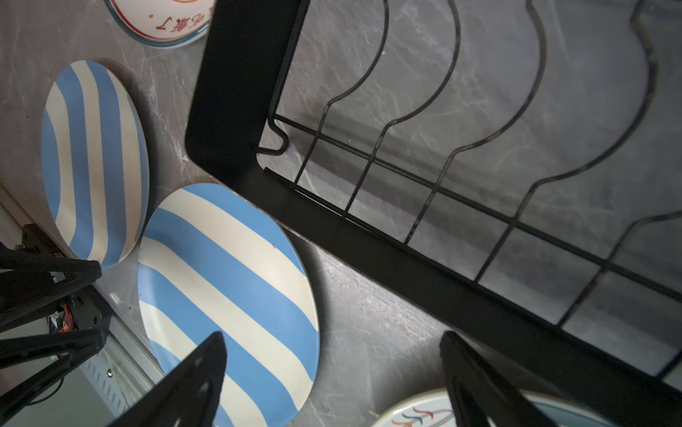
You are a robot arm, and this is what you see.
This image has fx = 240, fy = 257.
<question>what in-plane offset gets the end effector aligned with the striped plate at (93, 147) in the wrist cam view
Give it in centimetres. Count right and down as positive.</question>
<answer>[-26.0, -2.4]</answer>
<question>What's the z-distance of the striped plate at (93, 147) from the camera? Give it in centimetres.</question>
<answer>26.3</answer>
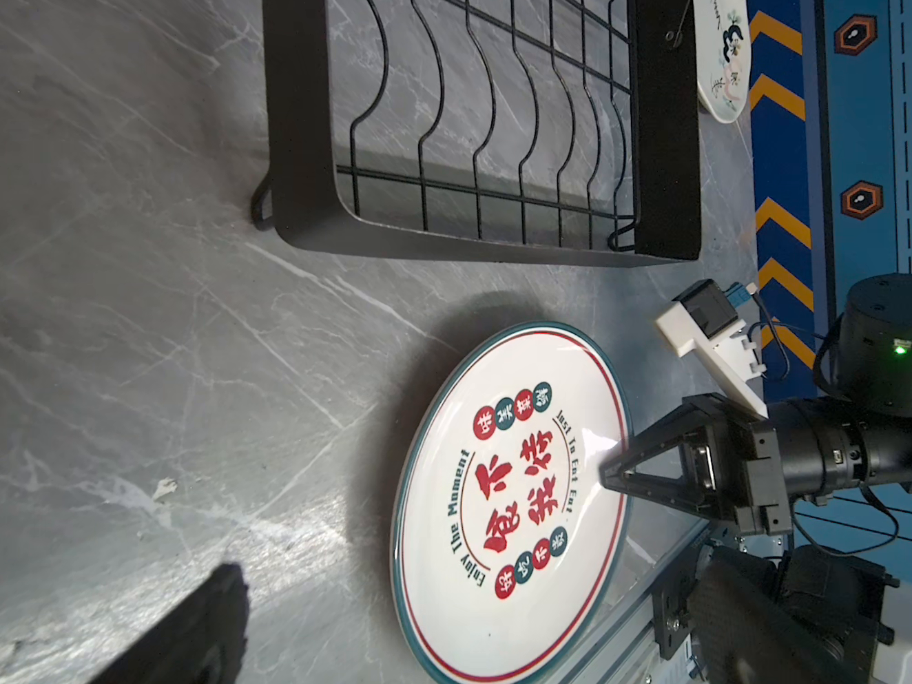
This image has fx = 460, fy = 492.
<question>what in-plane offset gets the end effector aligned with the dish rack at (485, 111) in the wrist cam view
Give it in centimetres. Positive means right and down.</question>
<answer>[+1.0, -7.1]</answer>
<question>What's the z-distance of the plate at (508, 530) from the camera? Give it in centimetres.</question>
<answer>28.4</answer>
